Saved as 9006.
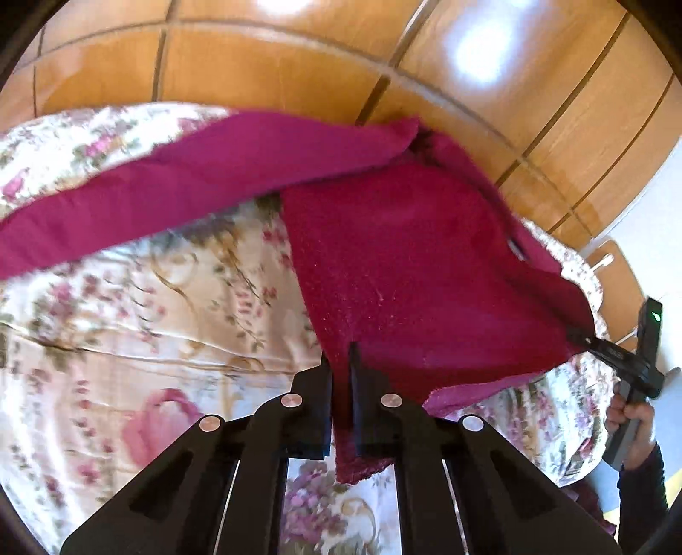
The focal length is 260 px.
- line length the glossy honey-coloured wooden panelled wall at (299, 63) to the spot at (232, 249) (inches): 13.5
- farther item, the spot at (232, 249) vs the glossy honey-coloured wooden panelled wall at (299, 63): glossy honey-coloured wooden panelled wall at (299, 63)
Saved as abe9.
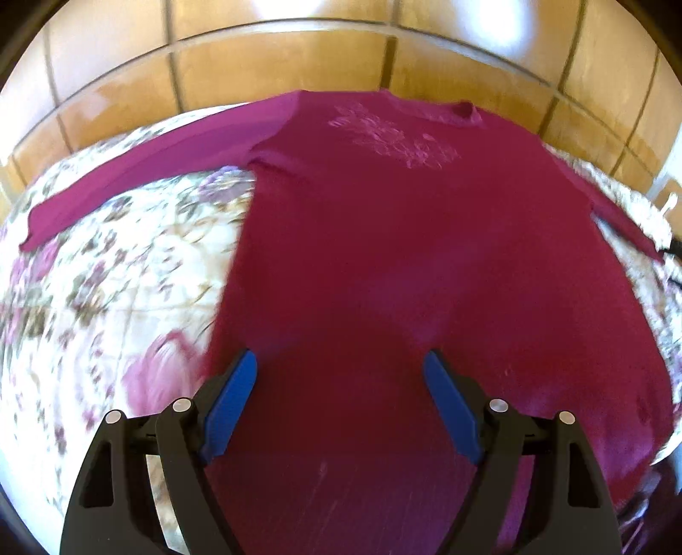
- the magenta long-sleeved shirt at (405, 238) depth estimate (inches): 6.2
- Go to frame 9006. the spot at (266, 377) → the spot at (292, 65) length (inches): 17.0
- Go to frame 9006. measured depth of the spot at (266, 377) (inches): 5.6
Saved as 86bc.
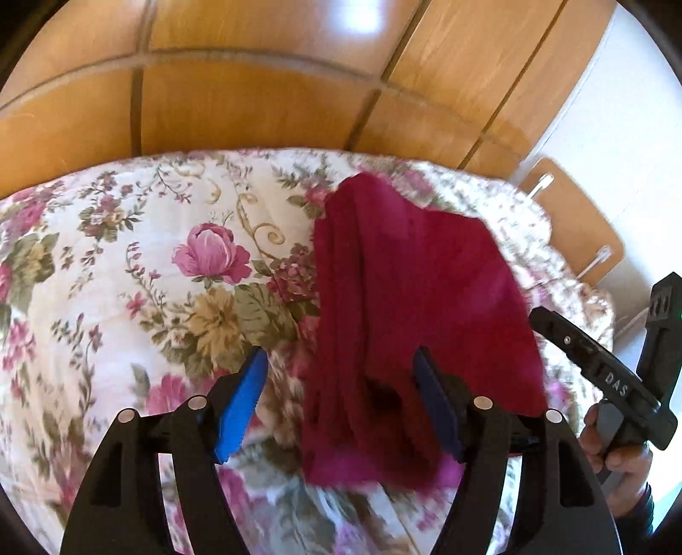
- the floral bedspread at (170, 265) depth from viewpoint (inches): 7.2
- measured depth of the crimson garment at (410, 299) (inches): 6.6
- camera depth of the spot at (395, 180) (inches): 16.1
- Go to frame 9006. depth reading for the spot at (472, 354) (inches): 6.9
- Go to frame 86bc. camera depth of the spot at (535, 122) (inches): 22.8
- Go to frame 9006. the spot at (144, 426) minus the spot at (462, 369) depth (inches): -2.8
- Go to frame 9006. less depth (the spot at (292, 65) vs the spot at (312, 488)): spot at (312, 488)
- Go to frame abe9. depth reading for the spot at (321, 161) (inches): 7.7
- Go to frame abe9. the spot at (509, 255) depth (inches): 6.1
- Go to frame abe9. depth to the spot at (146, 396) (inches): 3.9
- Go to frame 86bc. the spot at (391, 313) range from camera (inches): 6.3
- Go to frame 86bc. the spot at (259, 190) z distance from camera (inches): 10.6
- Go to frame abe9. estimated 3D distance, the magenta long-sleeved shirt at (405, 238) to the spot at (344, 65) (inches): 15.3
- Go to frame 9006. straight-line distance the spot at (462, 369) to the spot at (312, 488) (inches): 5.0
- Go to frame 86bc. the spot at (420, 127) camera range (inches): 19.1
